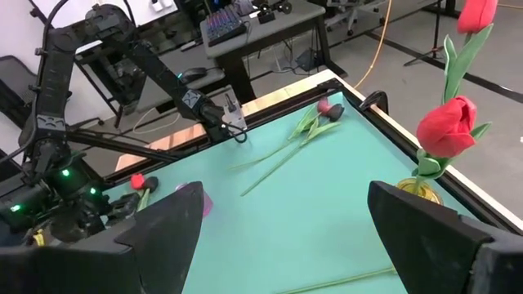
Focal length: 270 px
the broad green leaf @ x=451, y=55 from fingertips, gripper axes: right: 19.6 centimetres, up: 4.7 centimetres, forward: 21.7 centimetres
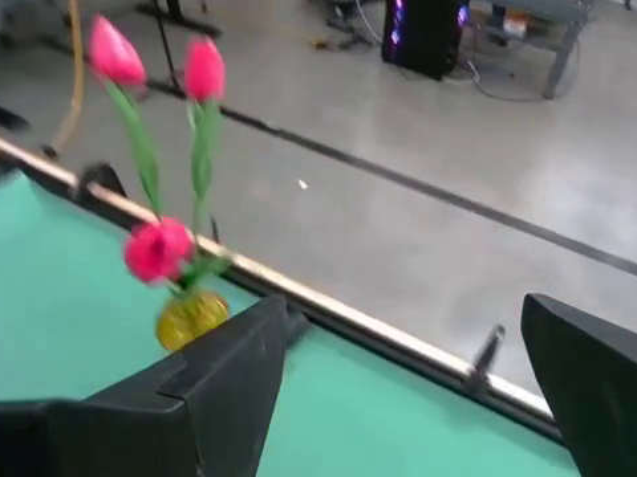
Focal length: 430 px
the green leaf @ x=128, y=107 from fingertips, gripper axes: left: 20.0 centimetres, up: 3.4 centimetres, forward: 24.7 centimetres
